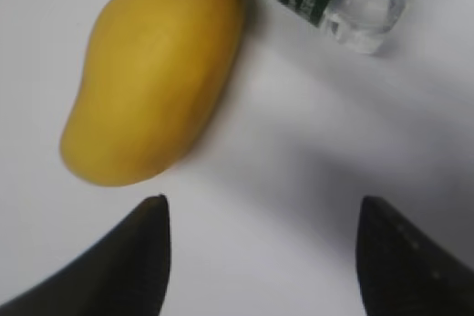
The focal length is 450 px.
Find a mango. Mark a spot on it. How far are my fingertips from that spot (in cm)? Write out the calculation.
Where the fingertips would meet: pixel (261, 241), depth ≈ 12.0 cm
Mango: pixel (165, 37), depth ≈ 18.9 cm
Ahead = object depth - fingertip depth = 18.9 - 12.0 = 6.9 cm
Right of the fingertips ≈ -3.9 cm
Down from the fingertips ≈ -6.5 cm
Straight-line distance = √(ahead² + right² + down²) = √(6.9² + (-3.9)² + (-6.5)²) = 10.3 cm
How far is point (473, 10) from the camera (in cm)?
21.4
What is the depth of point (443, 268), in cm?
8.3
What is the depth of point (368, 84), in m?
0.23
